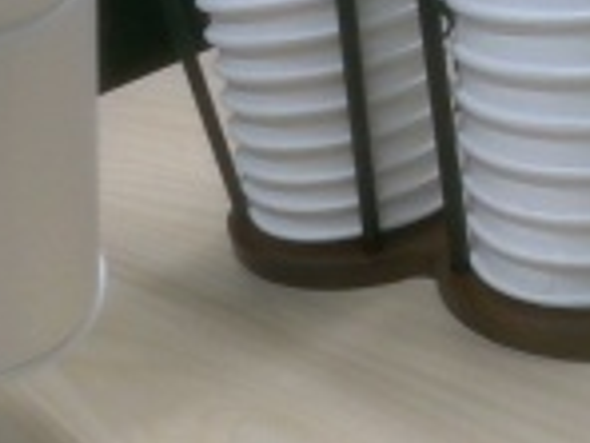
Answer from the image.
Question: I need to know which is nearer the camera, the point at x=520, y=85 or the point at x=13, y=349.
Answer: The point at x=13, y=349.

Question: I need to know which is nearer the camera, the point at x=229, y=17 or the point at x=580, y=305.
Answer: The point at x=580, y=305.

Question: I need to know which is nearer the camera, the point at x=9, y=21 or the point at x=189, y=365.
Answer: The point at x=9, y=21.

